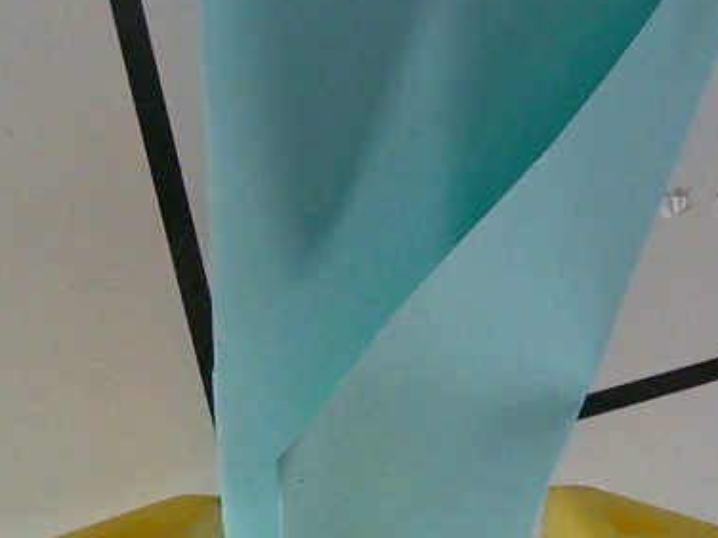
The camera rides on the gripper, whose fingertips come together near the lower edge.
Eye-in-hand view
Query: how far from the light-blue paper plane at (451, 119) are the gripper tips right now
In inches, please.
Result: Approx. 2.2 inches
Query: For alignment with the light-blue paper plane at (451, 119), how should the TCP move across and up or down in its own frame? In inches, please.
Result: 0.4 inches right, then 1.6 inches up
